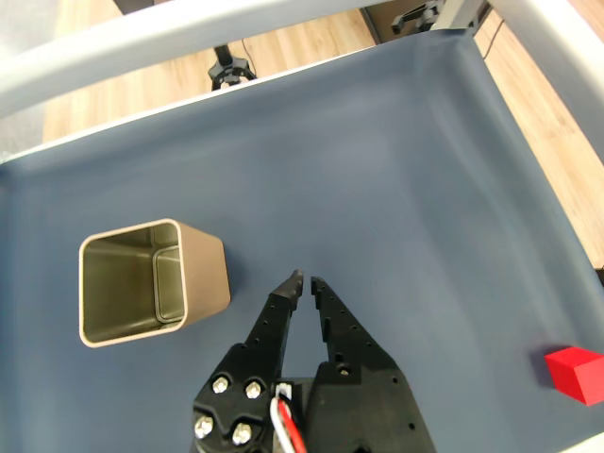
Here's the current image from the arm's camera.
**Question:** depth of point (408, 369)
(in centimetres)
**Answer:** 19.6 centimetres.

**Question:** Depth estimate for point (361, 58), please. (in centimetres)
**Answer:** 26.3 centimetres.

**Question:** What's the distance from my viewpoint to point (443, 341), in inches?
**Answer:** 7.9 inches.

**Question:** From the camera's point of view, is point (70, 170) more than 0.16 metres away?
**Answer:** Yes.

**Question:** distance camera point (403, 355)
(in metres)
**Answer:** 0.198 metres.

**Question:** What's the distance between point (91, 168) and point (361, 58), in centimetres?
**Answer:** 33.2 centimetres.

